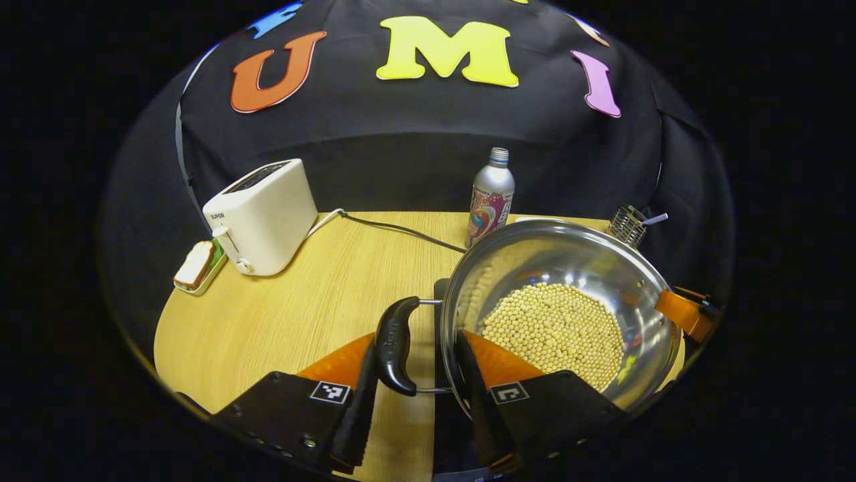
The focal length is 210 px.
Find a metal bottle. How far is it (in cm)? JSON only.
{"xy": [491, 197], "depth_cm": 27.0}
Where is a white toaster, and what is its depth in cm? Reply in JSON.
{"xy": [260, 217], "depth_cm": 23.7}
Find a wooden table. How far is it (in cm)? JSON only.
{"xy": [301, 314], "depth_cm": 23.9}
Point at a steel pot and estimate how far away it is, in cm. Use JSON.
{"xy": [568, 265], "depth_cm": 22.8}
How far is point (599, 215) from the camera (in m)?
0.58
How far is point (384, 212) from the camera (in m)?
0.46
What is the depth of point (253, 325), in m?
0.21
